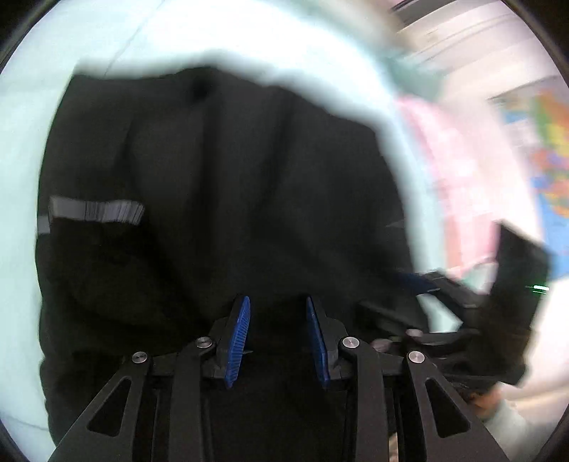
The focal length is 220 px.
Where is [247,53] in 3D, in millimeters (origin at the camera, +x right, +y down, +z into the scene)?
(-50, -291, 247)

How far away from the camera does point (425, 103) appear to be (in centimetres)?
64.4

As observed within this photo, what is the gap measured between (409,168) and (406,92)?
493mm

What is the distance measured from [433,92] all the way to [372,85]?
40.9 centimetres

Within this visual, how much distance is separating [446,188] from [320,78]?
530 mm

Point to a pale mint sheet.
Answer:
(43, 117)

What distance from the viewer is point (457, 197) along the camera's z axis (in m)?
0.54

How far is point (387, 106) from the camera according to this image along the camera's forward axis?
1.678 ft

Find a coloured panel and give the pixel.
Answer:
(551, 160)

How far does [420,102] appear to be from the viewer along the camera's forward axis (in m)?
0.64

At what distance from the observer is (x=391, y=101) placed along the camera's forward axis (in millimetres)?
554

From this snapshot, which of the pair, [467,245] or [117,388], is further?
[467,245]

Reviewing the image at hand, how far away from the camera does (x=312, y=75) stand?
32.5cm

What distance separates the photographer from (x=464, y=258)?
51.3 cm

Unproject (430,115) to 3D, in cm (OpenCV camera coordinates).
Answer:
(57.7, -48.1, 59.3)

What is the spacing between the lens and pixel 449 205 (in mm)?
546

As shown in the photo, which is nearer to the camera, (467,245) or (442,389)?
(442,389)

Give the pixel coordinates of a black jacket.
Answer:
[221,199]

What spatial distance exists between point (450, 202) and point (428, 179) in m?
0.11
